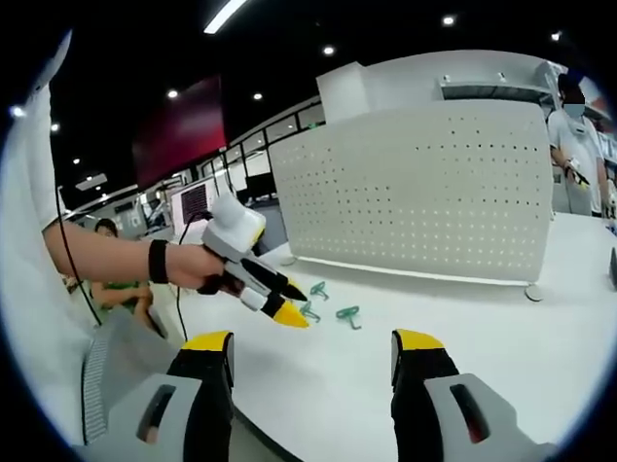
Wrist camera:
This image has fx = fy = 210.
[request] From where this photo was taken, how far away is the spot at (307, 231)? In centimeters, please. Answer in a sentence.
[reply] The distance between the lens and the spot at (307, 231) is 60.1cm.
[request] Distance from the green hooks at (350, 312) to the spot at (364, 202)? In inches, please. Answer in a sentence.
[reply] The segment joining the spot at (364, 202) and the green hooks at (350, 312) has a length of 9.6in.
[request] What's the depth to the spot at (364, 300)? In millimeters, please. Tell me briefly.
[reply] Measured from the camera, the spot at (364, 300) is 390mm away.
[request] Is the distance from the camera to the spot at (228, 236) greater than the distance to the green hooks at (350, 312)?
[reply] Nope.
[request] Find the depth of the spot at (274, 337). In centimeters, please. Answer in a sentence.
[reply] Looking through the camera, the spot at (274, 337) is about 33.2cm away.
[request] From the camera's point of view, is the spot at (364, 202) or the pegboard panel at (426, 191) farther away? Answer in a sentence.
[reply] Comparing the spot at (364, 202) and the pegboard panel at (426, 191), the more distant object is the spot at (364, 202).
